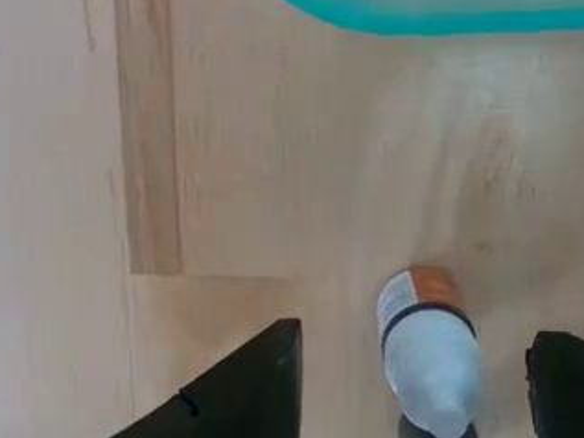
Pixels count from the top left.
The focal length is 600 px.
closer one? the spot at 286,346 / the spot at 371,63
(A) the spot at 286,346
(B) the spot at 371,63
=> (A) the spot at 286,346
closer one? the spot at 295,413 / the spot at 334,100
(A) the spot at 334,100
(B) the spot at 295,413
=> (B) the spot at 295,413
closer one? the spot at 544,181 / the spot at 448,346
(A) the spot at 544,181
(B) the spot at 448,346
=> (B) the spot at 448,346
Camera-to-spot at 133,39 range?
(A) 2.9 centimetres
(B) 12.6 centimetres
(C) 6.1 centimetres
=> (B) 12.6 centimetres
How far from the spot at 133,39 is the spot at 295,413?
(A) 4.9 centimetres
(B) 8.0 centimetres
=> (B) 8.0 centimetres
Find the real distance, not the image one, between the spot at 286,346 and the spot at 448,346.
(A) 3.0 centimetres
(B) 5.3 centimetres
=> (A) 3.0 centimetres
